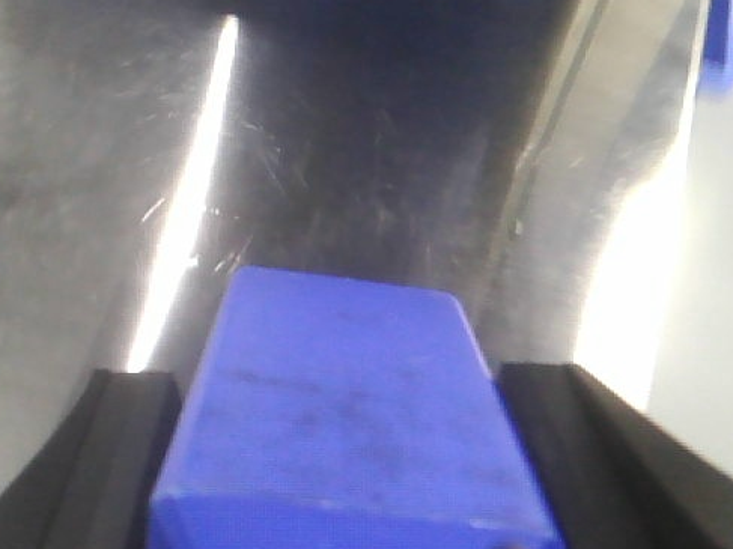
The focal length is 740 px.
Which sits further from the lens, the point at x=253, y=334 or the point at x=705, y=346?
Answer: The point at x=705, y=346.
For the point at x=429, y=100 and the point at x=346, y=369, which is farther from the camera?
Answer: The point at x=429, y=100.
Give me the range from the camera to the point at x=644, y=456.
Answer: 8.6 cm.
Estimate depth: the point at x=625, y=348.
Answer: 31.2 cm.
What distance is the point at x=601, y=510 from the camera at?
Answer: 8.5 cm.
